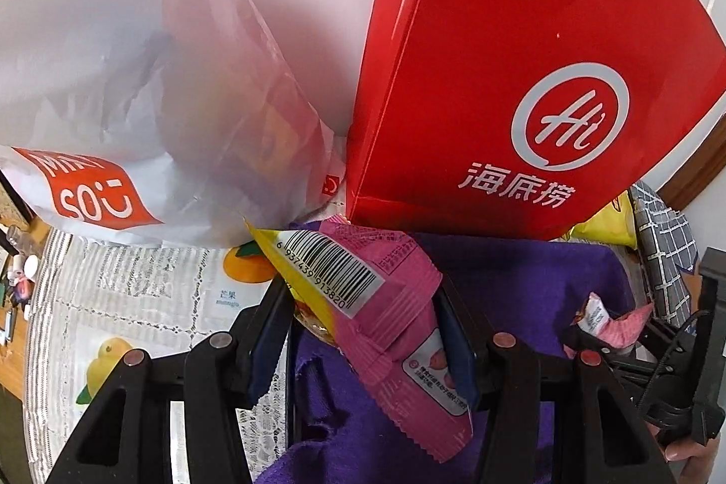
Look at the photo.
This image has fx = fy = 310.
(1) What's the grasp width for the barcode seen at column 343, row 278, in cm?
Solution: 1.5
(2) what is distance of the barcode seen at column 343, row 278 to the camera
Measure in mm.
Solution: 95
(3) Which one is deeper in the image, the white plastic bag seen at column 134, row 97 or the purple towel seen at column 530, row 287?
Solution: purple towel
